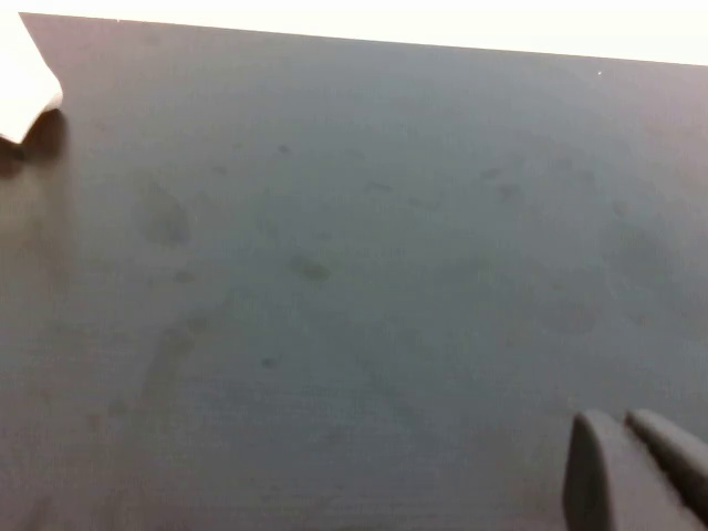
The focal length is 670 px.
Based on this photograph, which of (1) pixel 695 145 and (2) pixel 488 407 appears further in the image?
(1) pixel 695 145

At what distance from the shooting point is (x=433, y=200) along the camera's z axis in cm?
41.0

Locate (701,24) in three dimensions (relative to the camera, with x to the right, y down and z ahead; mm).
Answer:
(326, -238, 628)

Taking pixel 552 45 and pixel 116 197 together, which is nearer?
pixel 116 197

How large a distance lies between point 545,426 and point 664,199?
0.221 metres

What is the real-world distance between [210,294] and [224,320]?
1.9 cm

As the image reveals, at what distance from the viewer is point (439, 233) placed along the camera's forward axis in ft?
1.266

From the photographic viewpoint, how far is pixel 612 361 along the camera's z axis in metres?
0.326

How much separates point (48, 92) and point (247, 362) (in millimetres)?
238

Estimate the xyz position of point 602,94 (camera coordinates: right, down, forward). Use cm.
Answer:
(20.2, -15.0, 54.6)

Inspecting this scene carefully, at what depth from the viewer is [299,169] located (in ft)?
1.372

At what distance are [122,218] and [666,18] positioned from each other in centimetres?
53.0

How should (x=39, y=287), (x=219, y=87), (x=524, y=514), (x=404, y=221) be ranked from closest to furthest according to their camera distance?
(x=524, y=514)
(x=39, y=287)
(x=404, y=221)
(x=219, y=87)

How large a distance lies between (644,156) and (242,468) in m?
0.367

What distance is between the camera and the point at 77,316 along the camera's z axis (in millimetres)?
311

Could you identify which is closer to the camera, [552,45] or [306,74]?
[306,74]

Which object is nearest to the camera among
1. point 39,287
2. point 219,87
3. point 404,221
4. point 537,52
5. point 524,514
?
point 524,514

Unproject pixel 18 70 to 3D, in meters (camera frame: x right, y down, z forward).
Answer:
(-0.198, -0.125, 0.402)

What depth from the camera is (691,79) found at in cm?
59.1

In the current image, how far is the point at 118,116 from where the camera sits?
1.439ft

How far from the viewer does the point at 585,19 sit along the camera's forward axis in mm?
613

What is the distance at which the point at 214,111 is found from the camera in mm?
457

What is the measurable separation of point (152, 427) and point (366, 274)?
136 millimetres
